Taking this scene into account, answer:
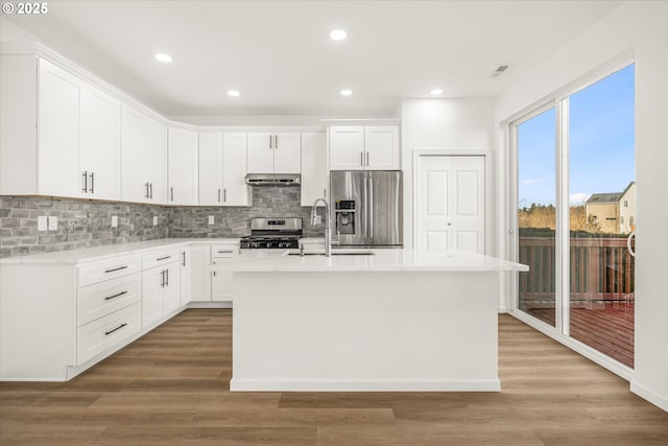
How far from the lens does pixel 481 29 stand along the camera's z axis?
116 inches

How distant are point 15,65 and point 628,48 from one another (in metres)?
4.35

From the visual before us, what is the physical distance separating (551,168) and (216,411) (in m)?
3.65

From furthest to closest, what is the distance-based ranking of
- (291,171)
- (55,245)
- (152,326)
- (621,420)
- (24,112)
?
1. (291,171)
2. (152,326)
3. (55,245)
4. (24,112)
5. (621,420)

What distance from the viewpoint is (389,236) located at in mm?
4582

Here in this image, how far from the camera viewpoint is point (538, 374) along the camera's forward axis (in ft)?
8.96

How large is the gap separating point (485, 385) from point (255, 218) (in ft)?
12.3

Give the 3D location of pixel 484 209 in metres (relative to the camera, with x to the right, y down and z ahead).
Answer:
(1.93, -0.17, 4.63)

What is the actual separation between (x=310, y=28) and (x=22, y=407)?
131 inches

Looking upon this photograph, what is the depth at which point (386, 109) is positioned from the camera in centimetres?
504

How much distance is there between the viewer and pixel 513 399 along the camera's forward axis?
7.70ft

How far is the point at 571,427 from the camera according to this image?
6.71 ft

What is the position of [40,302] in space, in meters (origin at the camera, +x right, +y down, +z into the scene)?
(-2.13, 0.58, 2.62)

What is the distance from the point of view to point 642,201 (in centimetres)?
238

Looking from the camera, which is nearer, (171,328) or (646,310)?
(646,310)

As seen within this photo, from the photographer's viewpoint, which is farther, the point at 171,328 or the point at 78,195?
the point at 171,328

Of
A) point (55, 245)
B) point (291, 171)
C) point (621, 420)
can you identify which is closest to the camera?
point (621, 420)

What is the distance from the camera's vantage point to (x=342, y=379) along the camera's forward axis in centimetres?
245

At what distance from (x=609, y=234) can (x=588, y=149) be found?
0.76 metres

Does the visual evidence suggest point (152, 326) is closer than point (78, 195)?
No

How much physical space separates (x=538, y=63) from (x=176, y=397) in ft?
14.1

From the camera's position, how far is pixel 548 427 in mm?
2043

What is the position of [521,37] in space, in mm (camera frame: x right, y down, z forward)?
(1597, -1584, 3080)
